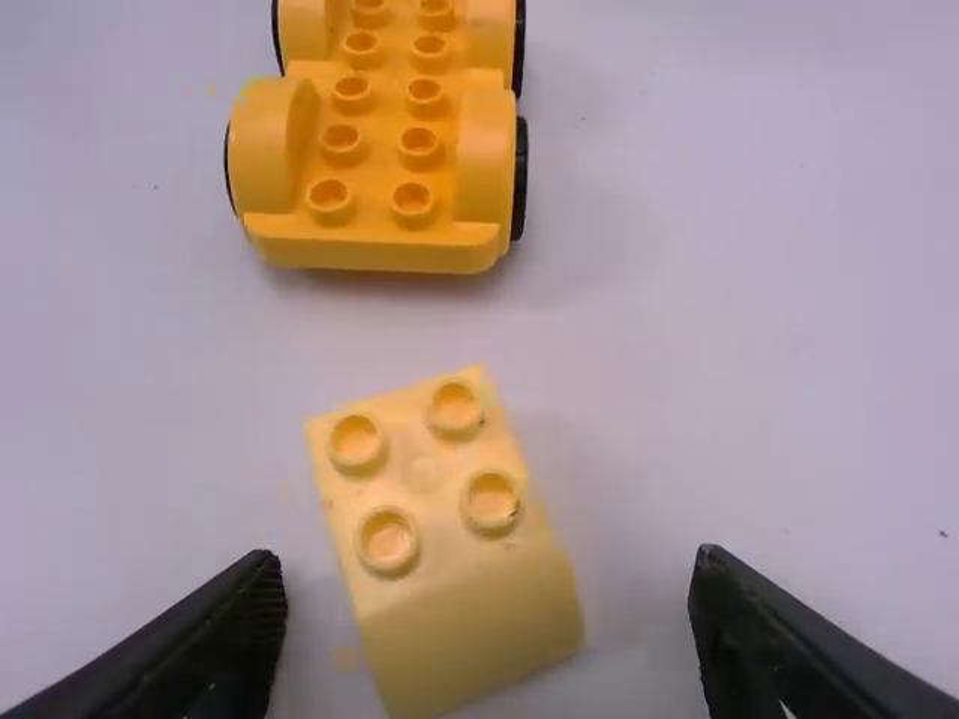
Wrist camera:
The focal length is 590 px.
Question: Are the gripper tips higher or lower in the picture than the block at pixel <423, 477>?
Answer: lower

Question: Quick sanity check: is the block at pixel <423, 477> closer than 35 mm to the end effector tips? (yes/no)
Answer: yes

